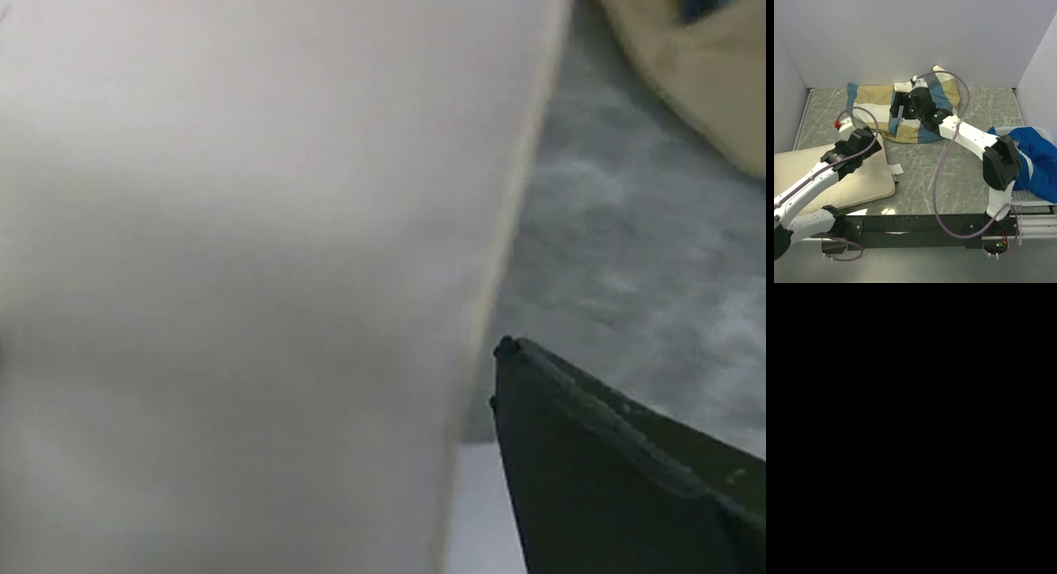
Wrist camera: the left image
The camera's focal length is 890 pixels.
How far is the pillow at (123,154) from the end effector fingertips in centimetres? Approximately 4.1 cm.
